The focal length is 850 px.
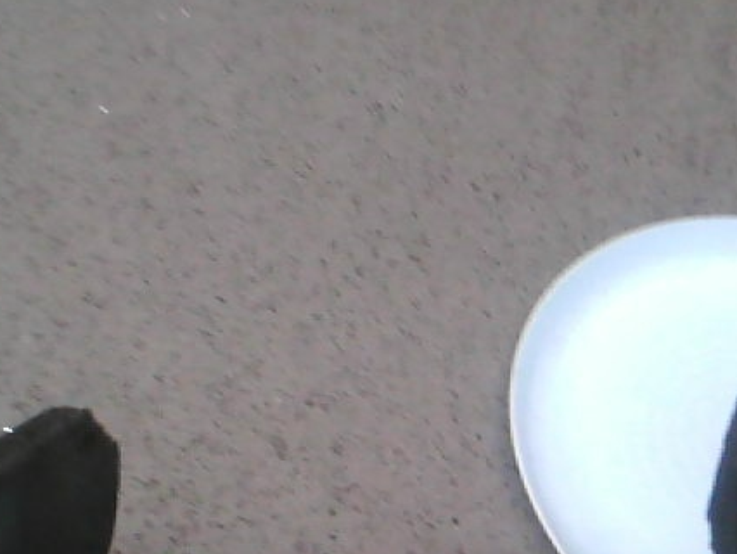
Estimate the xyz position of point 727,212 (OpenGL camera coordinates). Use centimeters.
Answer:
(15.9, 2.9, -36.9)

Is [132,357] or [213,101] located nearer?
[132,357]

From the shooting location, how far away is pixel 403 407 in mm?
310

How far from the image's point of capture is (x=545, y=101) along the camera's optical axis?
41.4cm

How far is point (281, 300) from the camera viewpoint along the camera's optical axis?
0.34m

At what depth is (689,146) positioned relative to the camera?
0.39 m

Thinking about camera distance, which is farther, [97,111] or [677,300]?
[97,111]

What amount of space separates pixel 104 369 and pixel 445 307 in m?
0.13

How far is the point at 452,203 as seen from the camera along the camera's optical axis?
0.37 m

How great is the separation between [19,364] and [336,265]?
0.12 m

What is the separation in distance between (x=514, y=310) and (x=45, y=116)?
0.24 metres

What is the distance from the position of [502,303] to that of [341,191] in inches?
3.57

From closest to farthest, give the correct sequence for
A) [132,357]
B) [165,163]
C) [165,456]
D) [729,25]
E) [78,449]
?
1. [78,449]
2. [165,456]
3. [132,357]
4. [165,163]
5. [729,25]

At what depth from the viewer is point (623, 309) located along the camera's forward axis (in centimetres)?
33.2

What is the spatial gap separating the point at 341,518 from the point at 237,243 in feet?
0.42

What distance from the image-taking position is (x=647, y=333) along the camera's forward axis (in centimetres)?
32.9

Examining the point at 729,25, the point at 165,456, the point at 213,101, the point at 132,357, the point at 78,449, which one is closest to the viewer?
the point at 78,449

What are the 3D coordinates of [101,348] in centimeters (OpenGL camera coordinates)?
(-10.0, -2.7, -32.7)

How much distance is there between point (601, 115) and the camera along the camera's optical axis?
0.41 m

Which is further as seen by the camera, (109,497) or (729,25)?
(729,25)

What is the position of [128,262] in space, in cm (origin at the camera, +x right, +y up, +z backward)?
(-9.7, 0.6, -35.4)

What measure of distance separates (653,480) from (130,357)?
0.20 m

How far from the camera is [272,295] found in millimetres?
343
